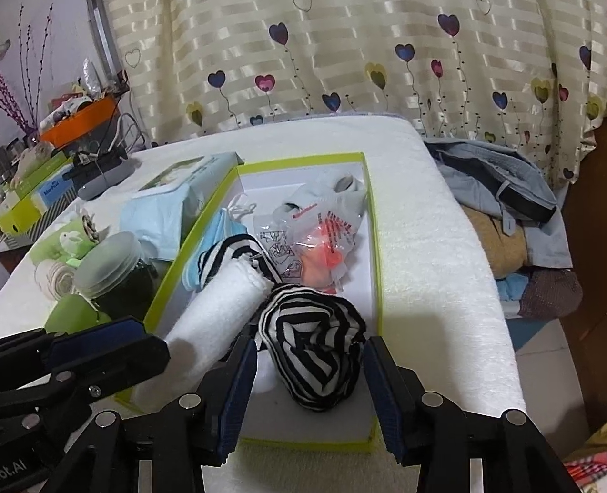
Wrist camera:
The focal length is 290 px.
Prompt: Which is the more faraway one, the rolled white towel @ column 219, row 313 or the spot at pixel column 475, row 133?
Response: The spot at pixel column 475, row 133 is farther.

Prompt: How far does the spot at pixel column 359, row 319 lie from the point of view of this shot? Roughly is fine.
Response: 155 mm from the camera.

Prompt: Which of the spot at pixel column 176, row 176 or the black-and-white striped cloth @ column 314, row 347 is the shorter distance from the camera?
Response: It's the black-and-white striped cloth @ column 314, row 347.

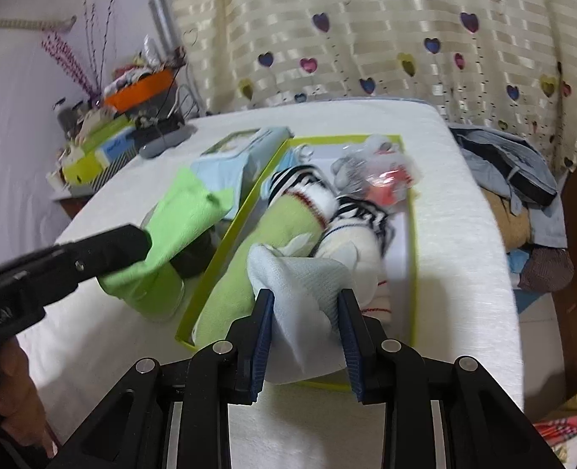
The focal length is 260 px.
Prompt: Which is the more faraway one, the spot at pixel column 427, row 137 or the tray @ column 411, row 219?
Response: The spot at pixel column 427, row 137 is farther.

Prompt: How far does the spot at pixel column 250, row 206 lie from the point of view of this shot? Roughly is fine.
Response: 258 mm from the camera.

Prompt: Which of the spot at pixel column 118, row 88 or the spot at pixel column 277, row 235 is the shorter distance from the camera?
Response: It's the spot at pixel column 277, row 235.

